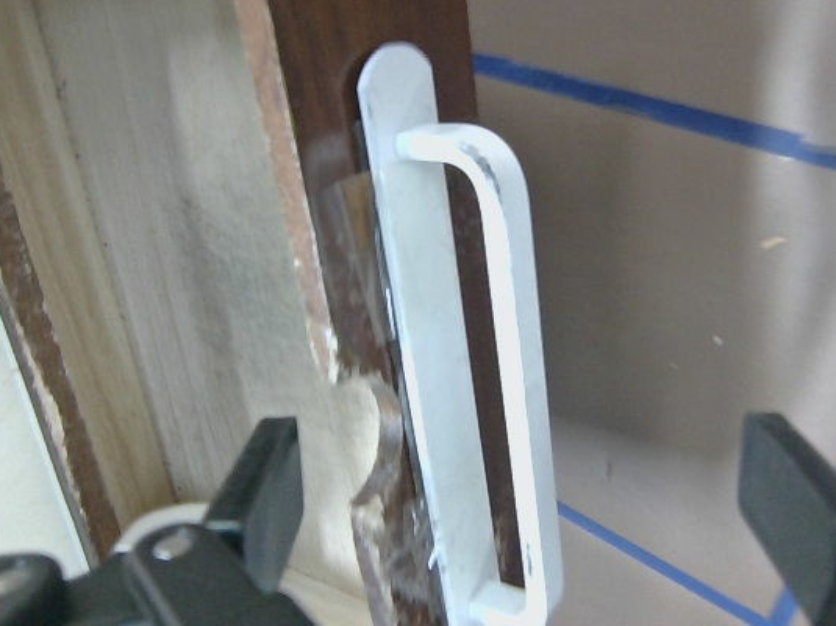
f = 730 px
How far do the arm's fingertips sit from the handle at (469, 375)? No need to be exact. Approximately 40 millimetres
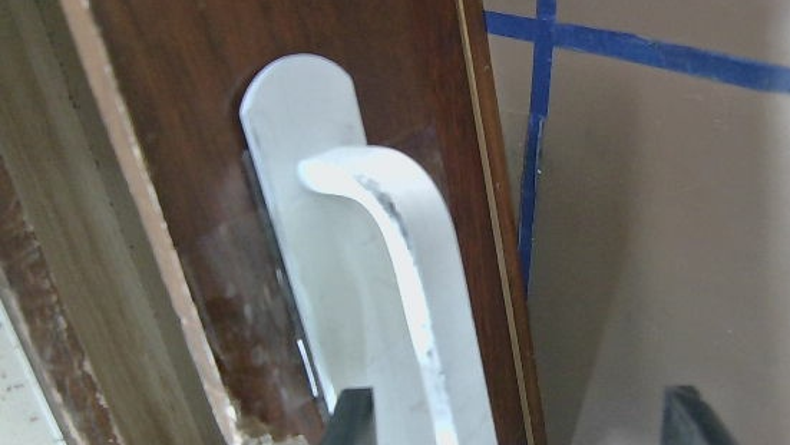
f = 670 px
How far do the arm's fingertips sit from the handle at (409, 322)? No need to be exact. Approximately 38 millimetres
